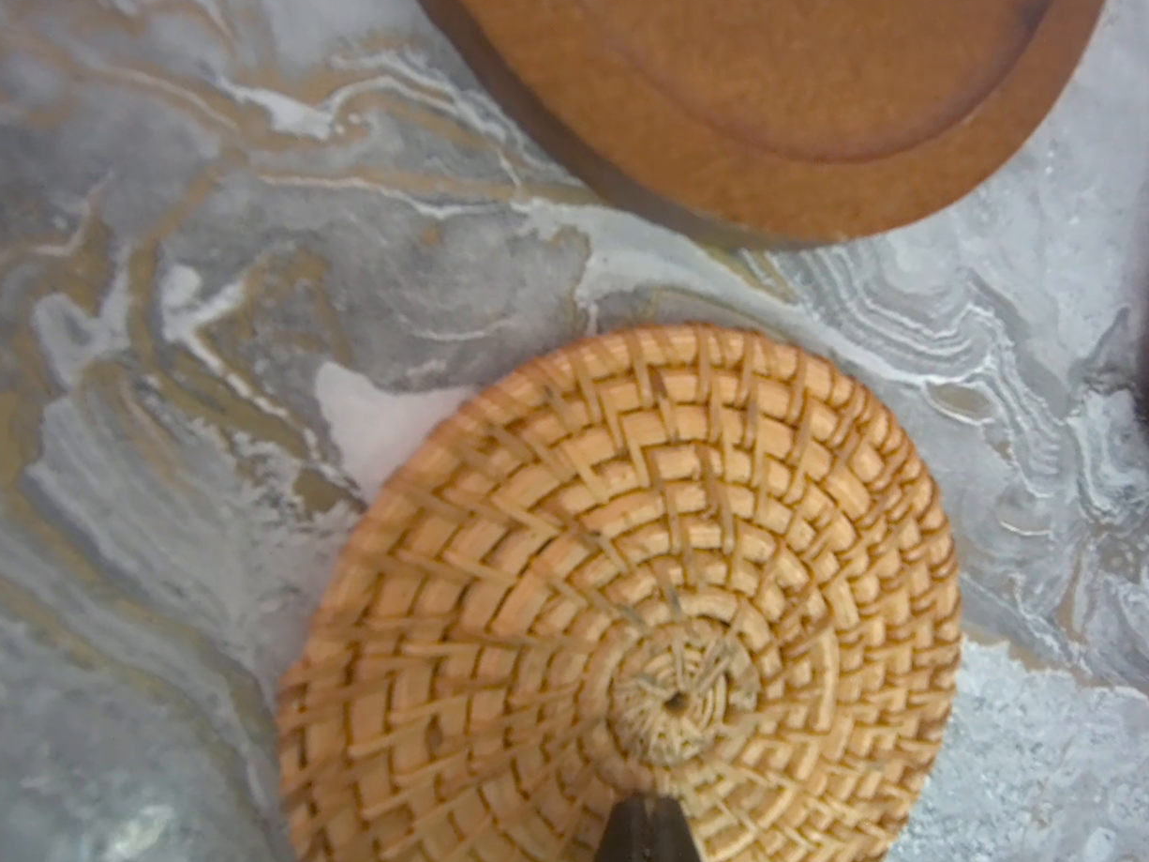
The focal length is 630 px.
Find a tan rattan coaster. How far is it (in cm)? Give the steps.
Location: (645, 592)
Endpoints: (280, 750), (957, 589)
Apparent span = √((957 - 280)² + (750 - 589)²) = 696 px
Physical span ≈ 10.6 cm
Distance from the camera = focal length × physical span / apparent span = 630 × 10.6 / 696 = 9.6 cm
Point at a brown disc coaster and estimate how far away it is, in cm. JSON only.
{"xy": [782, 80], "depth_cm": 8.2}
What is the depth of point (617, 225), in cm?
8.7
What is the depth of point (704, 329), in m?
0.09
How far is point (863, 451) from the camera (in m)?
0.10
